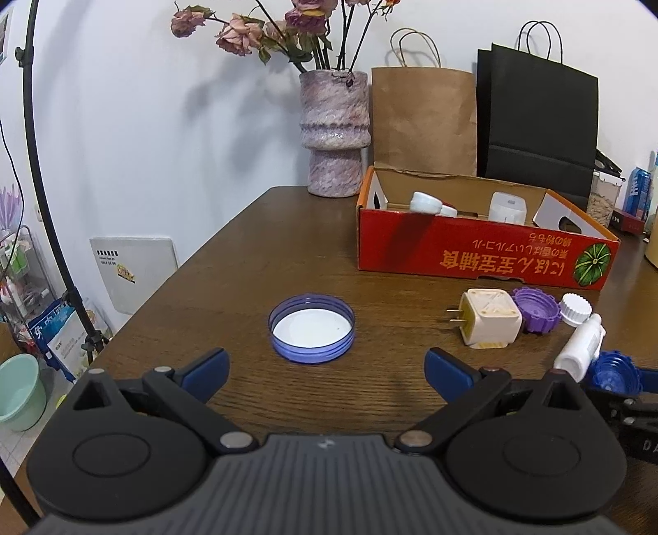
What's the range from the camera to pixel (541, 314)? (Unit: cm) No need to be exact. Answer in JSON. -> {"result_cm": 22}
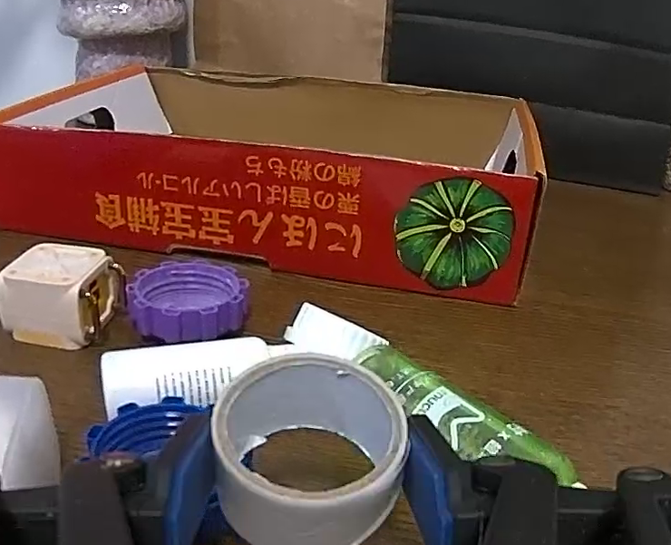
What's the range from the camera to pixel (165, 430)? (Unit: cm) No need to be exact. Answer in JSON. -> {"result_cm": 21}
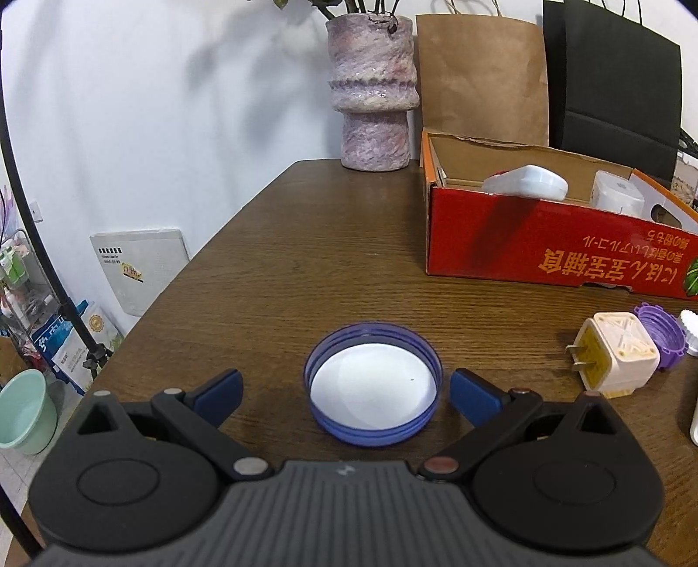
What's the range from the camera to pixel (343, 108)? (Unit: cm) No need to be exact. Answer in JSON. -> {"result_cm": 40}
